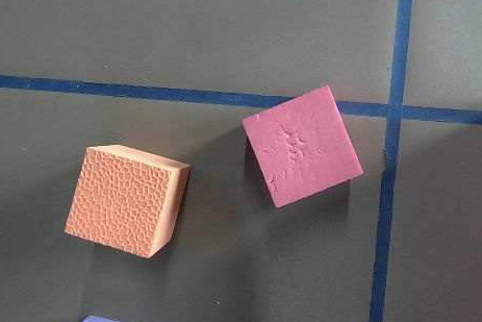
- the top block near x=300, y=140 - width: 6 centimetres
